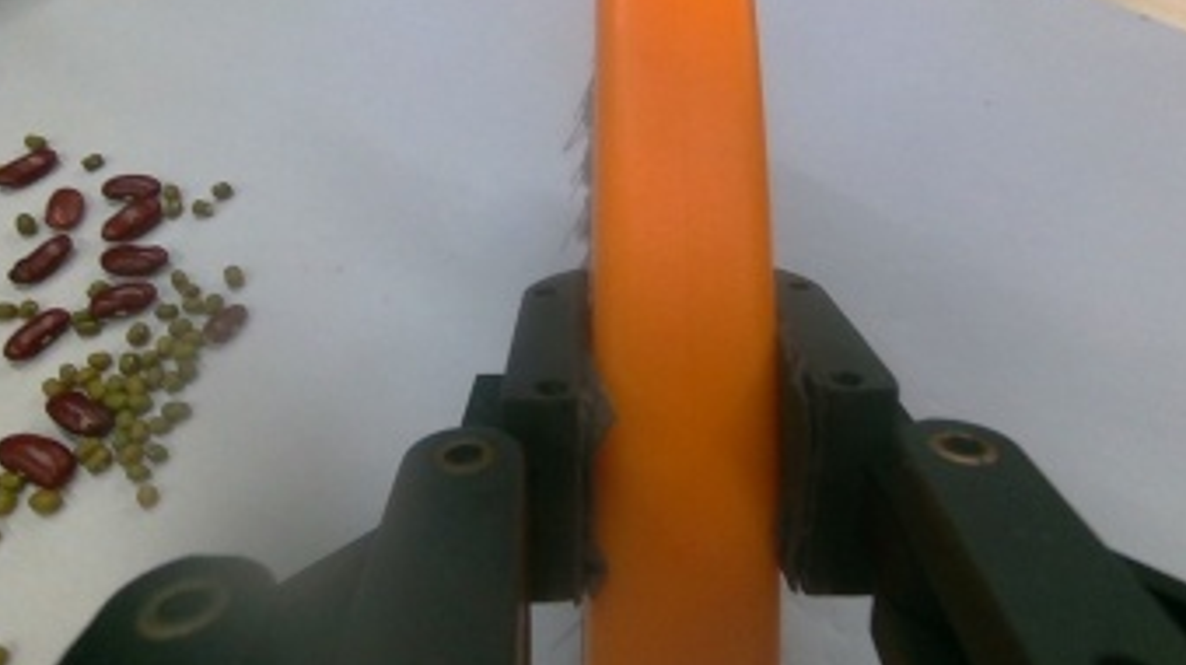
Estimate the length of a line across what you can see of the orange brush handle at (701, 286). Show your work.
True span ~ 2.1 cm
Opposite edges: (592, 286), (774, 286)
Span in the image = 774 - 592 = 182 px
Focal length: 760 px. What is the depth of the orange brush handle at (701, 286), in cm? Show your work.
Distance from the camera = focal length * true span / span in the image = 760 * 2.1 / 182 = 8.8 cm
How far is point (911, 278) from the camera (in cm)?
20.1
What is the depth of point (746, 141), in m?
0.09
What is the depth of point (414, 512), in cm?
6.3
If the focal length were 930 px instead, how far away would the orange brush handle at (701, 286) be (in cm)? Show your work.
Distance from the camera = focal length * true span / span in the image = 930 * 2.1 / 182 = 10.7 cm
